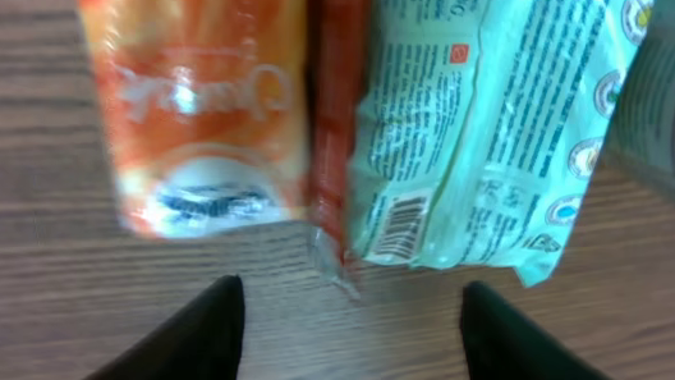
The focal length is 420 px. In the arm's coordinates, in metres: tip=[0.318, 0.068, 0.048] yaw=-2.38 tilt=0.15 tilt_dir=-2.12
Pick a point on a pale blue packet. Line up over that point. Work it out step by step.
Pale blue packet: pixel (512, 1)
Where the gripper would land: (342, 230)
Offset right in the picture ≈ 0.043 m
Offset up in the picture ≈ 0.063 m
Picture right, in the arm's axes = (cos(yaw), sin(yaw)) = (cos(-2.38), sin(-2.38)) = (-0.724, -0.690)
Picture up, in the arm's axes = (-sin(yaw), cos(yaw)) = (0.690, -0.724)
Move = offset right · picture right + offset up · picture up = 0.043 · (-0.724, -0.690) + 0.063 · (0.690, -0.724) = (0.012, -0.075) m
Target = tip + move = (0.318, 0.068) + (0.012, -0.075) = (0.330, -0.007) m
Length of the move = √(0.012² + (-0.075)²) = 0.076 m
Lined up to begin with (within 0.02 m)? 0.076 ≥ 0.02, so no
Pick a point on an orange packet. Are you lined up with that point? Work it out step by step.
Orange packet: pixel (194, 8)
Where the gripper would land: (342, 230)
Offset right in the picture ≈ -0.033 m
Offset up in the picture ≈ 0.061 m
Picture right, in the arm's axes = (cos(yaw), sin(yaw)) = (cos(-2.38), sin(-2.38)) = (-0.724, -0.690)
Picture up, in the arm's axes = (-sin(yaw), cos(yaw)) = (0.690, -0.724)
Move = offset right · picture right + offset up · picture up = -0.033 · (-0.724, -0.690) + 0.061 · (0.690, -0.724) = (0.066, -0.021) m
Target = tip + move = (0.318, 0.068) + (0.066, -0.021) = (0.384, 0.047) m
Length of the move = √(0.066² + (-0.021)²) = 0.069 m
Lined up (within 0.02 m)? 0.069 ≥ 0.02, so no
